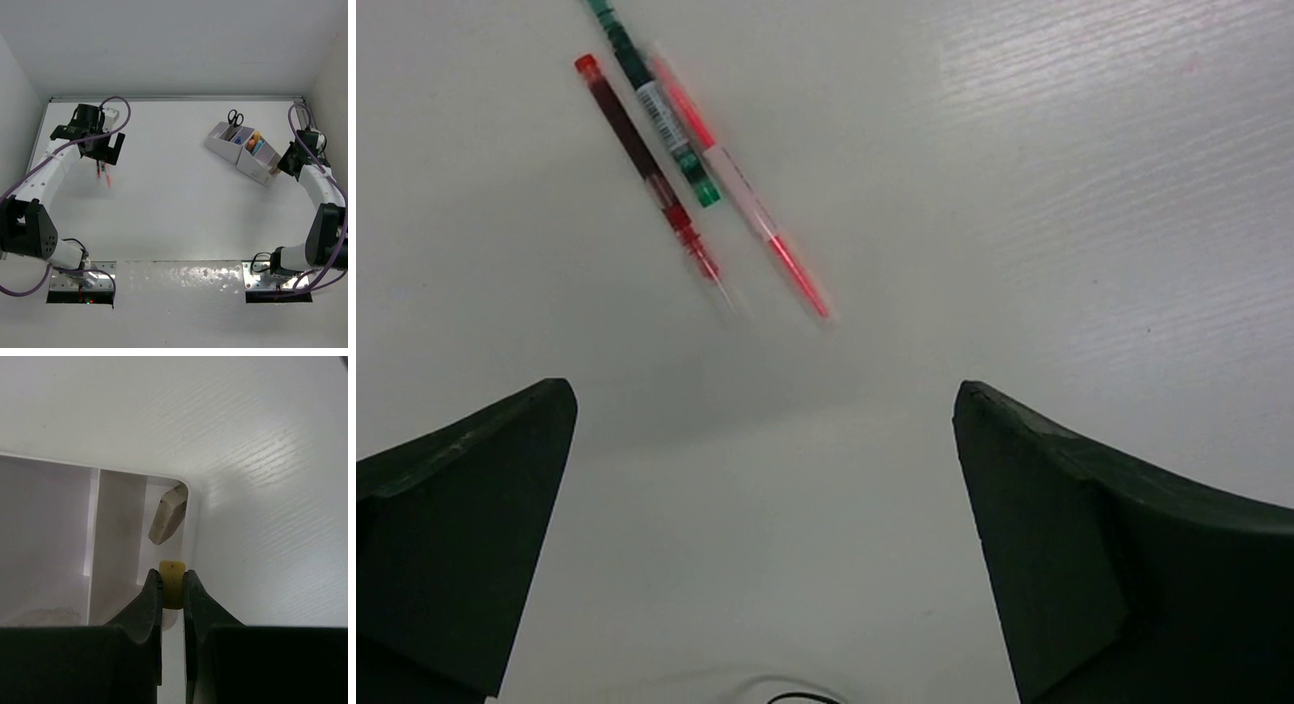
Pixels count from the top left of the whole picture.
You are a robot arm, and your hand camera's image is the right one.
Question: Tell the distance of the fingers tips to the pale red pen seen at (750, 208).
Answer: ~155 mm

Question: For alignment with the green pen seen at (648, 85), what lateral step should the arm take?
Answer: 53 mm to the left

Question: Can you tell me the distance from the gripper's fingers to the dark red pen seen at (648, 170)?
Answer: ~170 mm

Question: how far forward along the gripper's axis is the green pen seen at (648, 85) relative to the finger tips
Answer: ~171 mm

